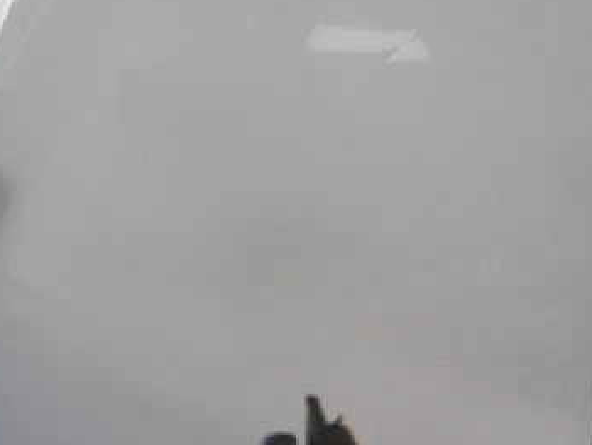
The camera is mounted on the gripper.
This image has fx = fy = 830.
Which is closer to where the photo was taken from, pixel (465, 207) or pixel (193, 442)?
pixel (465, 207)
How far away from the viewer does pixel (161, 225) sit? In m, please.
0.508
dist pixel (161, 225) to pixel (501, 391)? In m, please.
0.228
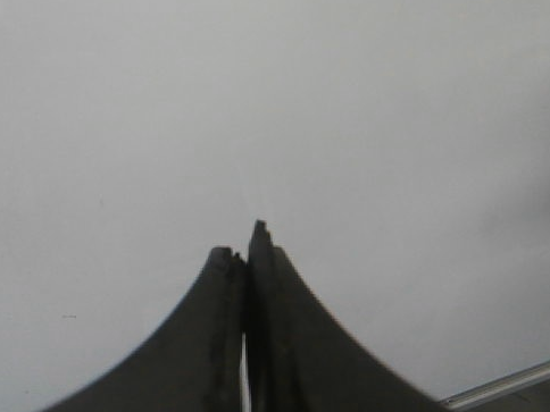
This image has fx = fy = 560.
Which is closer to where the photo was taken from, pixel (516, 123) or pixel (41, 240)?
pixel (41, 240)
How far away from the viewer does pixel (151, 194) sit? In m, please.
0.331
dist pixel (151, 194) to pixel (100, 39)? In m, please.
0.094
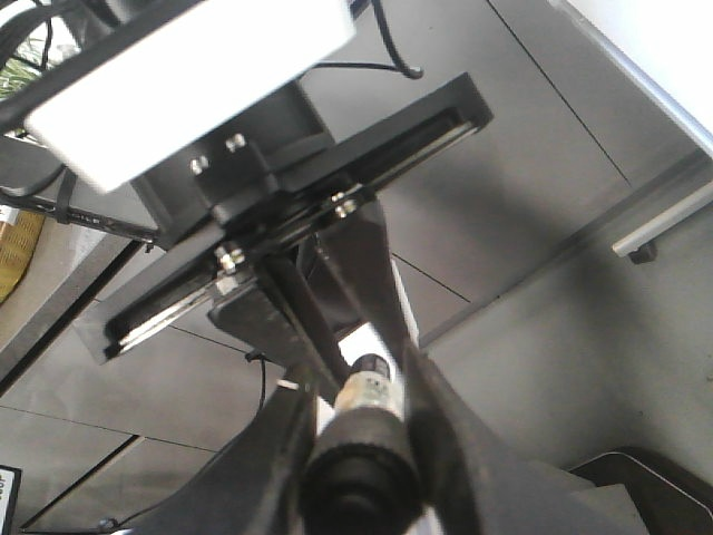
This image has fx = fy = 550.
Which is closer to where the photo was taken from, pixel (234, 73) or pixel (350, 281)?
pixel (234, 73)
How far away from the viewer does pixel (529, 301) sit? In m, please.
1.220
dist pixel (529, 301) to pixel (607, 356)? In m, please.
0.209
